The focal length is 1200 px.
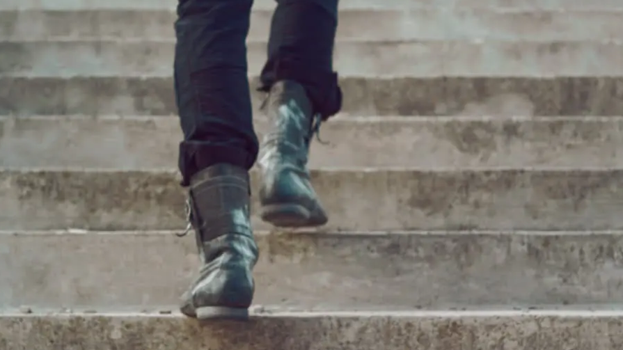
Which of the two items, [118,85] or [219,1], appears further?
[118,85]

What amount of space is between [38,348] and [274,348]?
0.35 metres

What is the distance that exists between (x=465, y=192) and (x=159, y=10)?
1669mm

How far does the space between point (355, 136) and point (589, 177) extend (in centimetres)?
56

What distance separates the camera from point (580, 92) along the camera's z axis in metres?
2.96

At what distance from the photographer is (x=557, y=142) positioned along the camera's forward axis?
2667mm

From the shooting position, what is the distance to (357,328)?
5.78 feet

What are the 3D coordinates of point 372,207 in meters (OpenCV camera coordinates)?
(0.12, 0.06, 2.35)

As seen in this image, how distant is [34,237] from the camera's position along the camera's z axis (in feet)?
6.86

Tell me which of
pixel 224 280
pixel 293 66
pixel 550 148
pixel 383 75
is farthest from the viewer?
pixel 383 75

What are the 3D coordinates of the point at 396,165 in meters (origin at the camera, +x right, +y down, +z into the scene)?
(0.19, -0.02, 2.68)

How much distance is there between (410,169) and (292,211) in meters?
0.48

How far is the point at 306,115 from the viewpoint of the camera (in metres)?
2.04

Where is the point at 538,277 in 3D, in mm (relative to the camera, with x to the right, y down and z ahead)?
(388, 176, 2074)

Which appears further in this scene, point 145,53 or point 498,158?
point 145,53

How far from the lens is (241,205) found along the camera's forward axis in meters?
1.71

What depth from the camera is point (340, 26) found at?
3742mm

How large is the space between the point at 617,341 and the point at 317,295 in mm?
528

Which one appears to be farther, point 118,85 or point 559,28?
point 559,28

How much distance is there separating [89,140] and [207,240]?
1063 mm

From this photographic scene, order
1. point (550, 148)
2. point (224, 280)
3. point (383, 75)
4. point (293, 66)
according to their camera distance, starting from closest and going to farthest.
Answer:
point (224, 280) → point (293, 66) → point (550, 148) → point (383, 75)

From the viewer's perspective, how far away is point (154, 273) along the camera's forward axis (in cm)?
209

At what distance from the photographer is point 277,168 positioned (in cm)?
198
